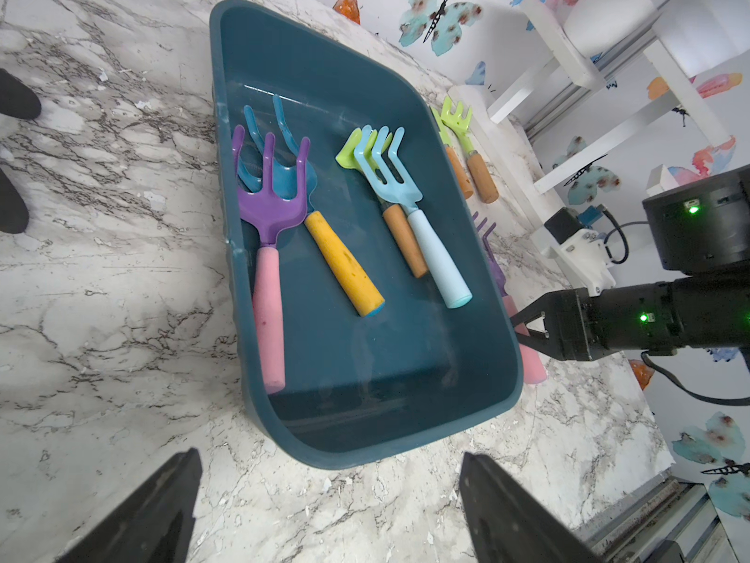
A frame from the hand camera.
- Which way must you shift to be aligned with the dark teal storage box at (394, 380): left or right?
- Right, that's it.
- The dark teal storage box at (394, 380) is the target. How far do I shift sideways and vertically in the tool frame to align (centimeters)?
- The gripper should go 6.0 cm to the right and 11.2 cm down.
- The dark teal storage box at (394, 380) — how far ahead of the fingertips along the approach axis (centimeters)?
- 15.8 cm ahead.
